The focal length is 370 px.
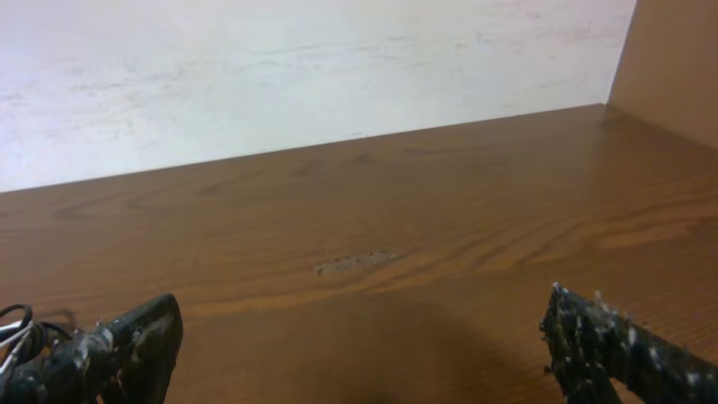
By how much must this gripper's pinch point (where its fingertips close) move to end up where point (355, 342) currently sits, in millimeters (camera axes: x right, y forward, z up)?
(0, 186, -75)

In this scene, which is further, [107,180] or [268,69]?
[107,180]

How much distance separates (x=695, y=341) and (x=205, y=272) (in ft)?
1.33

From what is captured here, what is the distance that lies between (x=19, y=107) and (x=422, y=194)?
22.52 inches

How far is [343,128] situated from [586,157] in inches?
13.63

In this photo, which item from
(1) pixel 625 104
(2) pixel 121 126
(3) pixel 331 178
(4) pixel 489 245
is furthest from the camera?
(1) pixel 625 104

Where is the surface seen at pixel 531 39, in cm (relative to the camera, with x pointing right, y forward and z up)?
(26.8, 55.1, 24.5)

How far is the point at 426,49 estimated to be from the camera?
1.771 ft

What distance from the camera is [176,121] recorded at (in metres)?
0.55

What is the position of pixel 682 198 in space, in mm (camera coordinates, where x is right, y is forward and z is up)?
(348, 384, 3)

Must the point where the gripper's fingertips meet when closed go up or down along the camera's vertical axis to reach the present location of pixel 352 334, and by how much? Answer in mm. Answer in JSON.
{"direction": "down", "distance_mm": 71}

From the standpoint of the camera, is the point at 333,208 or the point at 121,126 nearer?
the point at 333,208

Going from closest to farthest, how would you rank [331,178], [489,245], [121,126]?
[489,245] → [331,178] → [121,126]

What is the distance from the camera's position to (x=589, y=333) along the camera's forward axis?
0.252 feet

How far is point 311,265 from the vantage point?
1.183 feet

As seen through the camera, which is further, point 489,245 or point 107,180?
point 107,180

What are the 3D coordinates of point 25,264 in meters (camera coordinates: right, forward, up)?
(-0.376, 0.410, -0.073)

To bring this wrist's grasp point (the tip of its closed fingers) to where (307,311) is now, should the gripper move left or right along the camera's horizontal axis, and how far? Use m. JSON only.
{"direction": "left", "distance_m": 0.041}

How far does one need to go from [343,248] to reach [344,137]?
265mm

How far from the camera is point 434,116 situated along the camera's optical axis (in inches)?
23.42

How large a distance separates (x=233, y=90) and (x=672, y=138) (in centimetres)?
62.0

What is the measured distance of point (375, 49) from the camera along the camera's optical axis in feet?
1.74

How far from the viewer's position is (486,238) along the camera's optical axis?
36.5cm

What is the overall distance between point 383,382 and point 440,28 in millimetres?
477

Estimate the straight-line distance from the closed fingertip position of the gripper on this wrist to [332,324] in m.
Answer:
0.21

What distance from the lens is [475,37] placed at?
53.9 centimetres

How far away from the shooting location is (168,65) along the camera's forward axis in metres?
0.51
